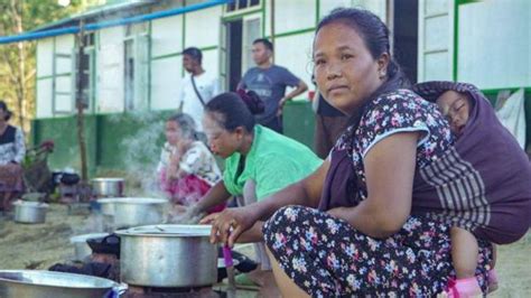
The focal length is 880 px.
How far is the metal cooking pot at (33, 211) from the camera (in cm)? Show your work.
Opposite edges: (12, 203), (48, 207)
Real span ~ 35.7 cm
Apparent span = sqrt((48 - 12)**2 + (207 - 203)**2) = 36 px
Depth = focal length * real span / apparent span = 880 * 35.7 / 36 = 872.7 cm
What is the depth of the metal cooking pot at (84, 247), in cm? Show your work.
Opposite edges: (69, 241), (109, 233)
Real span ~ 22.2 cm
Apparent span = sqrt((109 - 69)**2 + (241 - 233)**2) = 41 px
Depth = focal length * real span / apparent span = 880 * 22.2 / 41 = 476.5 cm
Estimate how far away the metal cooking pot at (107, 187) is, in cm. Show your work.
Opposite edges: (92, 187), (123, 187)
Real span ~ 32.3 cm
Apparent span = 123 - 92 = 31 px
Depth = focal length * real span / apparent span = 880 * 32.3 / 31 = 916.9 cm
